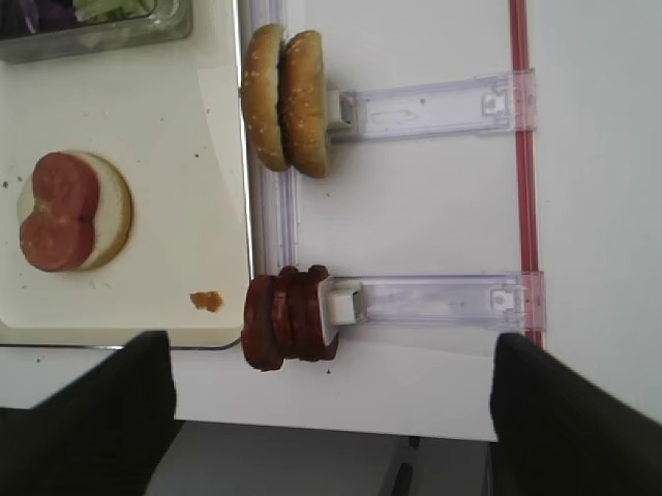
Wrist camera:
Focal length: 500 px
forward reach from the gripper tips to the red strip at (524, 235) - 0.20 meters.
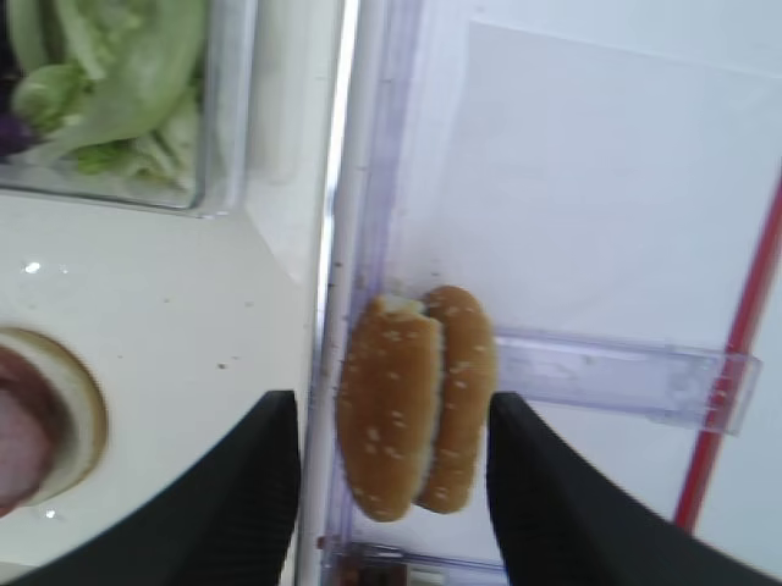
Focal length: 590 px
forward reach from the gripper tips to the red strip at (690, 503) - 0.13 meters.
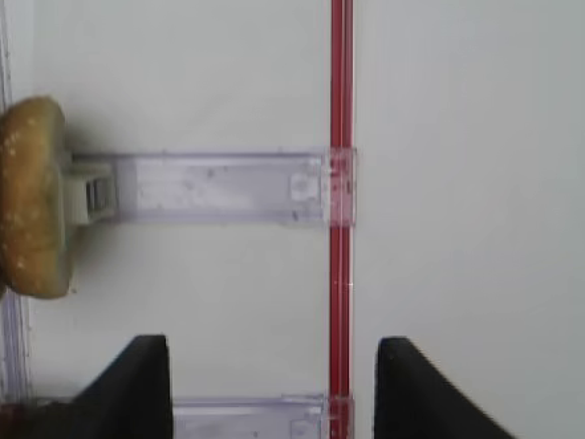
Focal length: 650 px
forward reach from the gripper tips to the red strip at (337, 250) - 0.19 meters.
